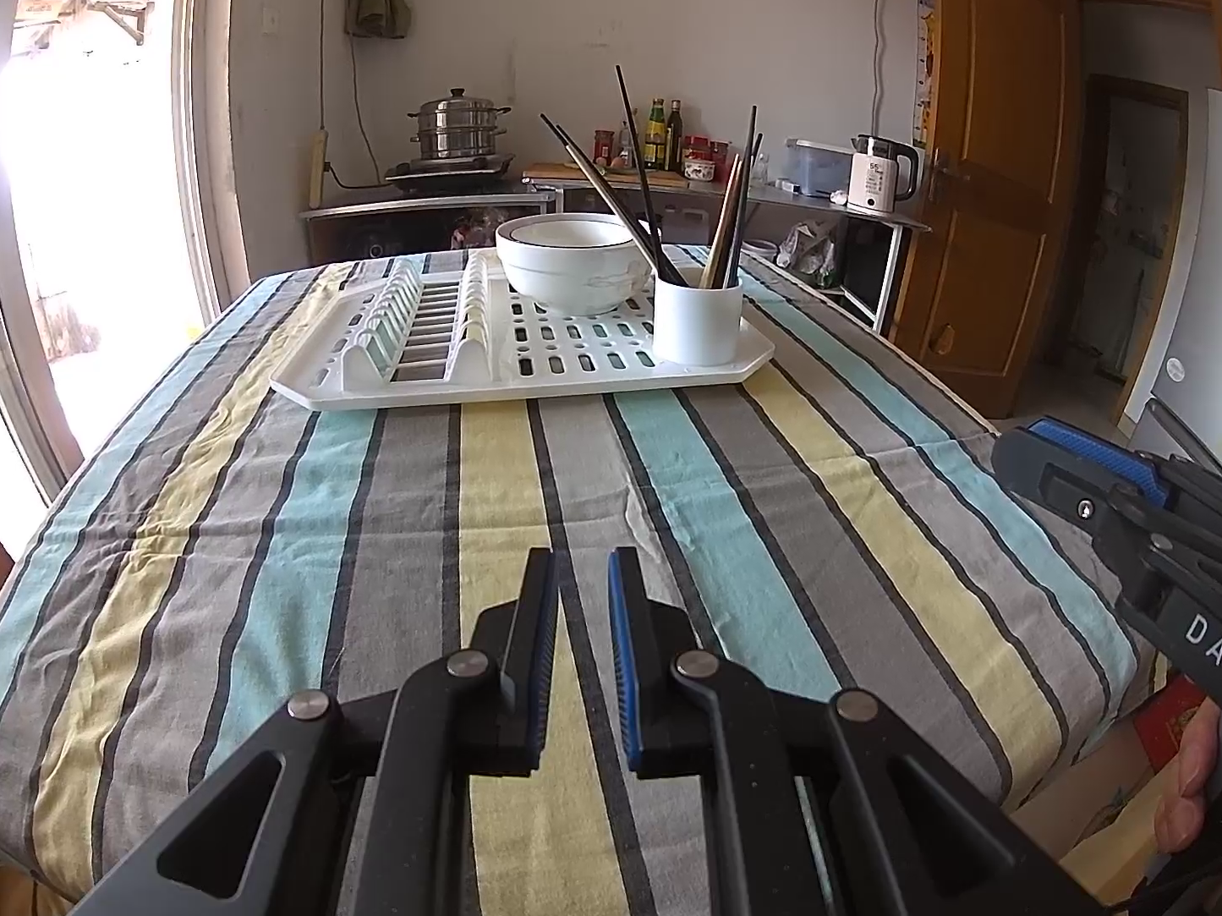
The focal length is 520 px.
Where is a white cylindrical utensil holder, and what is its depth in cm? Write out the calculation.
Pixel: (694, 320)
Opposite edges: (654, 319), (739, 328)
Size in pixels = √((739 - 654)² + (328 - 319)²) = 85 px
True size ≈ 6.5 cm
Distance from the camera = focal length · true size / size in pixels = 520 · 6.5 / 85 = 39.8 cm
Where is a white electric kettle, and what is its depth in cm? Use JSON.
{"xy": [873, 190], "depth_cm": 121.4}
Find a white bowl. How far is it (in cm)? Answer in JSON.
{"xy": [577, 263], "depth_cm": 41.4}
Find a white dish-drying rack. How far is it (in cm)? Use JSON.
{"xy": [408, 339], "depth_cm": 42.6}
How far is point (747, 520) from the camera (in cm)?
26.0
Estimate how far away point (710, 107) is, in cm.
148.9
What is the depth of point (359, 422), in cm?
32.7
